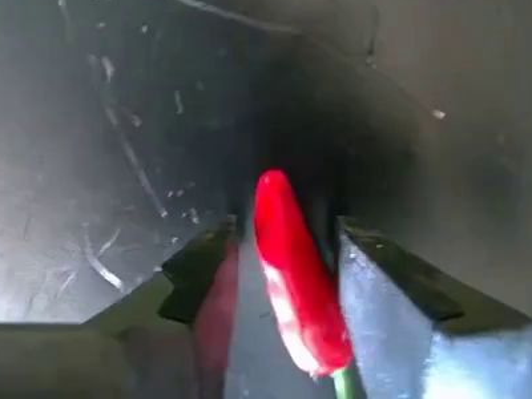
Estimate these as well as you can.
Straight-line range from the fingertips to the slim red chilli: 1.5 centimetres.
